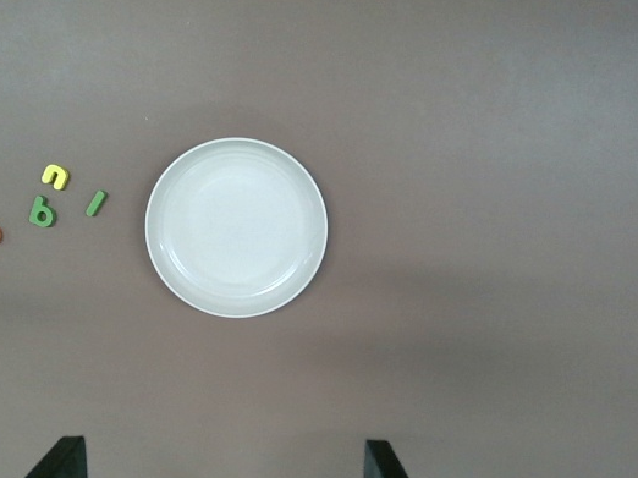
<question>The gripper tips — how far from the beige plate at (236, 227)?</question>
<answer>Around 39.1 cm to the beige plate at (236, 227).</answer>
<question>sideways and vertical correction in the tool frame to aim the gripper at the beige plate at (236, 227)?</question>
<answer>It's 1.3 cm left and 7.3 cm up.</answer>
